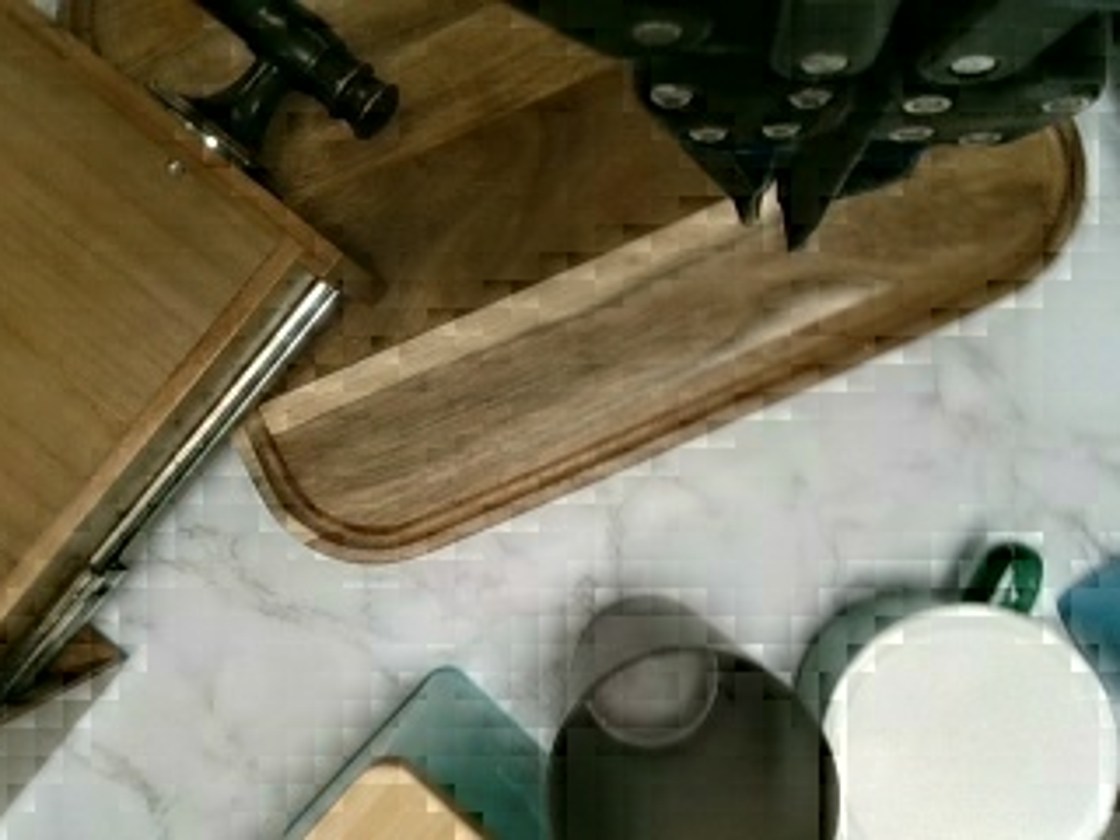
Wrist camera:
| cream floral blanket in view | N |
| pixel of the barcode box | not in the image |
